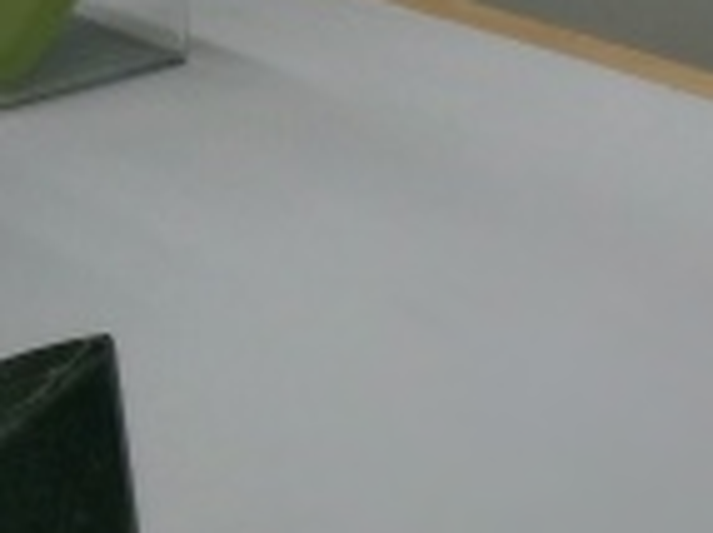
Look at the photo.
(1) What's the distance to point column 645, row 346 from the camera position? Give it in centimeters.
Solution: 28.3
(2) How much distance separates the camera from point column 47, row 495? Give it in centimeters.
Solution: 8.5
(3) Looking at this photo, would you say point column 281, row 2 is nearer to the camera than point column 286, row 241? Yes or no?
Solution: no
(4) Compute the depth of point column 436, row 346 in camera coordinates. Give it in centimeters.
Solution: 28.3
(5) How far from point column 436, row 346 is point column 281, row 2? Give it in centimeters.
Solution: 30.5
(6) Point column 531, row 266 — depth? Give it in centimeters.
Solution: 32.0
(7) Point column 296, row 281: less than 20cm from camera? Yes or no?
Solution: no
